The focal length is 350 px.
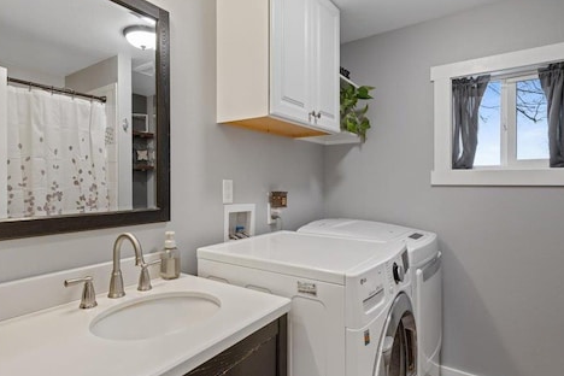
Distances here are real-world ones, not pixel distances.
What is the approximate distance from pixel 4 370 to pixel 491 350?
2.46 m

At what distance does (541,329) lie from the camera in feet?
6.93

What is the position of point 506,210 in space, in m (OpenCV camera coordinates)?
(1.31, 0.13, 2.20)

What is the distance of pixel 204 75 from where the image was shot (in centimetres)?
168

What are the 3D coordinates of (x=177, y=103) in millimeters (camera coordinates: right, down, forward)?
(-476, -384, 1546)

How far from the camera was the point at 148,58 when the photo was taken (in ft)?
4.65

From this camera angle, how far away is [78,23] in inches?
47.0

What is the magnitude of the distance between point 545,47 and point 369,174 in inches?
47.1

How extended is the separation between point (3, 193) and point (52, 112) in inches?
11.9

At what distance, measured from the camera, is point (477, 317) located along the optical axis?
2263mm

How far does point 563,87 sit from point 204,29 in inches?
77.9

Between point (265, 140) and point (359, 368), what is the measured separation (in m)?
1.36

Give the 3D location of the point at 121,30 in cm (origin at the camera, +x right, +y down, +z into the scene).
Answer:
(-64, -62, 132)

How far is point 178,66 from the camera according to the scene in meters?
1.55

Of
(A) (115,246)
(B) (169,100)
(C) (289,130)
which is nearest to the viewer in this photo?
(A) (115,246)

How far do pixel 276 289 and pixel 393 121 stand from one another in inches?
67.3

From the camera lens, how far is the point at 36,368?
710 mm

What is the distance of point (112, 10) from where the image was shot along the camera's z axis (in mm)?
1288

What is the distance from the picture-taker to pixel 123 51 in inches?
52.4

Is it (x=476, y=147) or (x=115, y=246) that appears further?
(x=476, y=147)

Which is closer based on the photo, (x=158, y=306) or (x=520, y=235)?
(x=158, y=306)

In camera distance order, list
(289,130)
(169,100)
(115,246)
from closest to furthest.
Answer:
(115,246), (169,100), (289,130)

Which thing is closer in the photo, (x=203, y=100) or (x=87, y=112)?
(x=87, y=112)
